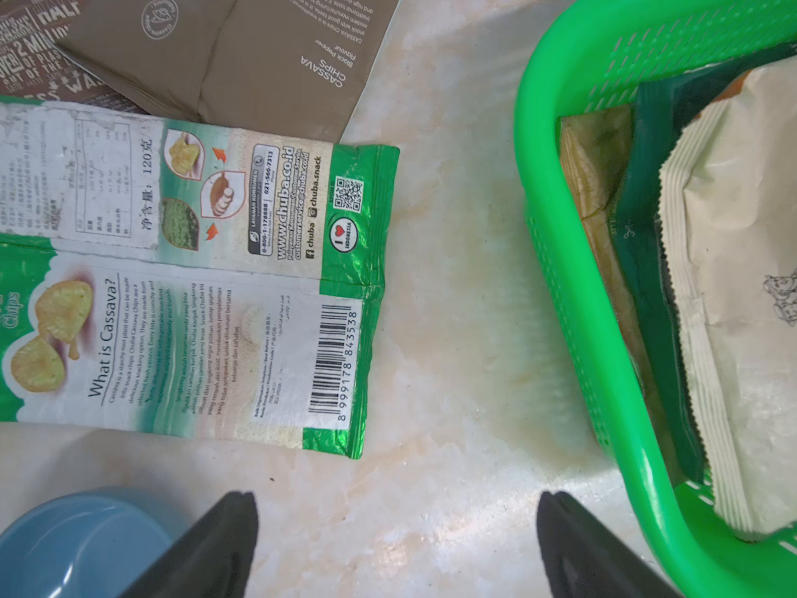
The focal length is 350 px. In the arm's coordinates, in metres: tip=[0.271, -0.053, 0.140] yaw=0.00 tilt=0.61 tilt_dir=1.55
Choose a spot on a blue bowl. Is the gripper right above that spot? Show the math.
Blue bowl: at (79, 541)
Spot straight below the gripper: (383, 414)
Error right in the picture ≈ -0.179 m
Error up in the picture ≈ -0.066 m
Picture right, in the arm's axes = (cos(yaw), sin(yaw)) = (cos(0.00), sin(0.00)) = (1.000, 0.000)
Picture up, in the arm's axes = (-sin(yaw), cos(yaw)) = (0.000, 1.000)
Move = error right × picture right + error up × picture up = -0.179 × (1.000, 0.000) + (-0.066) × (0.000, 1.000) = (-0.179, -0.066) m
Target = tip + move = (0.271, -0.053) + (-0.179, -0.066) = (0.092, -0.119) m
Length of the move = √((-0.179)² + (-0.066)²) = 0.191 m
Lined up (within 0.02 m)? 0.191 ≥ 0.02, so no
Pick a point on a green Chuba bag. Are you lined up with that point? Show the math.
Green Chuba bag: at (132, 274)
Spot straight below the gripper: (383, 414)
Error right in the picture ≈ -0.154 m
Error up in the picture ≈ 0.081 m
Picture right, in the arm's axes = (cos(yaw), sin(yaw)) = (cos(0.00), sin(0.00)) = (1.000, 0.000)
Picture up, in the arm's axes = (-sin(yaw), cos(yaw)) = (0.000, 1.000)
Move = error right × picture right + error up × picture up = -0.154 × (1.000, 0.000) + 0.081 × (0.000, 1.000) = (-0.154, 0.081) m
Target = tip + move = (0.271, -0.053) + (-0.154, 0.081) = (0.117, 0.028) m
Length of the move = √((-0.154)² + 0.081²) = 0.174 m
Lined up (within 0.02 m)? 0.174 ≥ 0.02, so no
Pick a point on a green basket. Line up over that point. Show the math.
Green basket: at (575, 242)
Spot straight below the gripper: (383, 414)
Error right in the picture ≈ 0.076 m
Error up in the picture ≈ 0.076 m
Picture right, in the arm's axes = (cos(yaw), sin(yaw)) = (cos(0.00), sin(0.00)) = (1.000, 0.000)
Picture up, in the arm's axes = (-sin(yaw), cos(yaw)) = (0.000, 1.000)
Move = error right × picture right + error up × picture up = 0.076 × (1.000, 0.000) + 0.076 × (0.000, 1.000) = (0.076, 0.076) m
Target = tip + move = (0.271, -0.053) + (0.076, 0.076) = (0.347, 0.023) m
Length of the move = √(0.076² + 0.076²) = 0.107 m
Lined up to begin with (within 0.02 m)? 0.107 ≥ 0.02, so no
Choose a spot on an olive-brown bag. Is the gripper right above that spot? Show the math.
Olive-brown bag: at (226, 41)
Spot straight below the gripper: (383, 414)
Error right in the picture ≈ -0.095 m
Error up in the picture ≈ 0.212 m
Picture right, in the arm's axes = (cos(yaw), sin(yaw)) = (cos(0.00), sin(0.00)) = (1.000, 0.000)
Picture up, in the arm's axes = (-sin(yaw), cos(yaw)) = (0.000, 1.000)
Move = error right × picture right + error up × picture up = -0.095 × (1.000, 0.000) + 0.212 × (0.000, 1.000) = (-0.095, 0.212) m
Target = tip + move = (0.271, -0.053) + (-0.095, 0.212) = (0.176, 0.159) m
Length of the move = √((-0.095)² + 0.212²) = 0.232 m
Lined up (within 0.02 m)? 0.232 ≥ 0.02, so no
